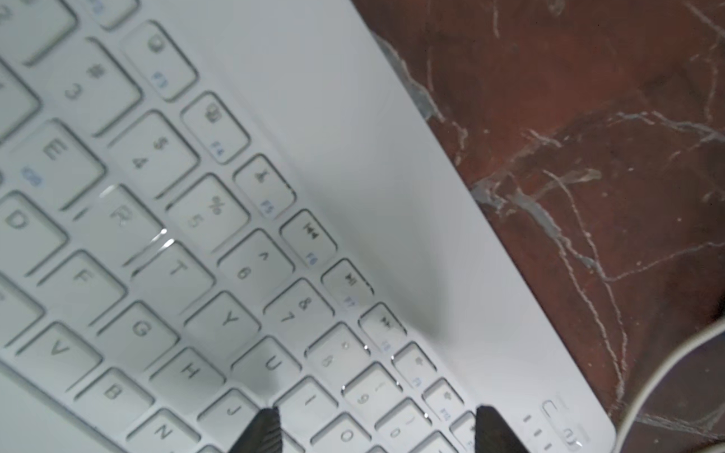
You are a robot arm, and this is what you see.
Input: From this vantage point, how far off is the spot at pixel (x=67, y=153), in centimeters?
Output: 8.4
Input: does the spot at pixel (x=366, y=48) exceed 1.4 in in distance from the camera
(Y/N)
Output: Y
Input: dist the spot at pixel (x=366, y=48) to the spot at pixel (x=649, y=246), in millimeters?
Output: 111
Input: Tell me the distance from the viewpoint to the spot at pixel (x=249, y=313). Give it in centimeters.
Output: 10.2
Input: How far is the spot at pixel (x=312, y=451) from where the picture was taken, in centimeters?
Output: 11.9
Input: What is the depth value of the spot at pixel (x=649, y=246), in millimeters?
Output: 123
